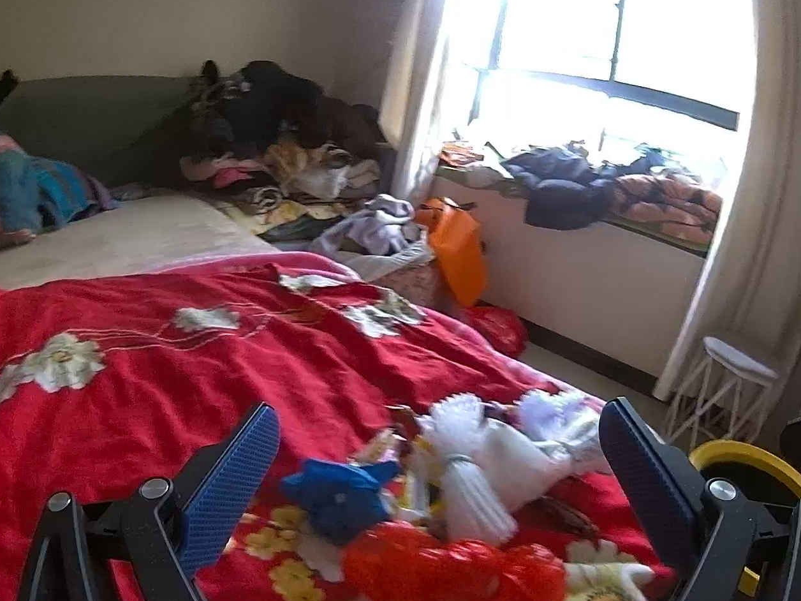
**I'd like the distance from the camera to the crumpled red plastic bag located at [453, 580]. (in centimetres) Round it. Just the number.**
19

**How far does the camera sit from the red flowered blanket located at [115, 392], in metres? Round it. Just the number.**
0.31

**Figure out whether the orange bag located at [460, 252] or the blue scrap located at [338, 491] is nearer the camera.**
blue scrap

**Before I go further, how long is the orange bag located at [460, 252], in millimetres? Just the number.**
499

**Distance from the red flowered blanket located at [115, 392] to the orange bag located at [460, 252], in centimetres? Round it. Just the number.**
146

